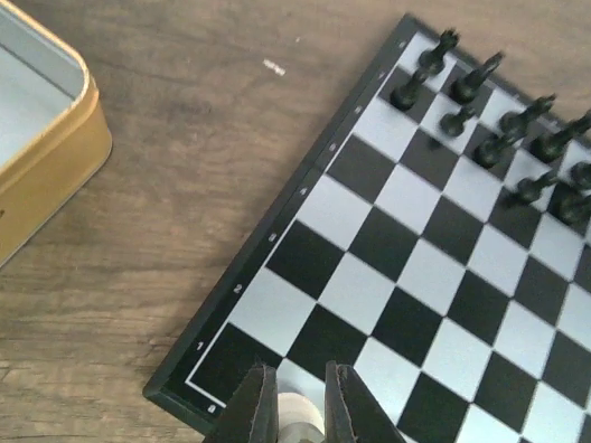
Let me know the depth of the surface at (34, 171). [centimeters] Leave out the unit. 18.1
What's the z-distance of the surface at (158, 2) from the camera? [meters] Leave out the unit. 0.273
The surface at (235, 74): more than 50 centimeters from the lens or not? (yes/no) no
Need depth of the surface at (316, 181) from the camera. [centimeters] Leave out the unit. 23.9
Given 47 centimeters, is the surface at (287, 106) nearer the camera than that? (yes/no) yes
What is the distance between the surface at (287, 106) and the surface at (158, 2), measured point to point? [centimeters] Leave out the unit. 10.3
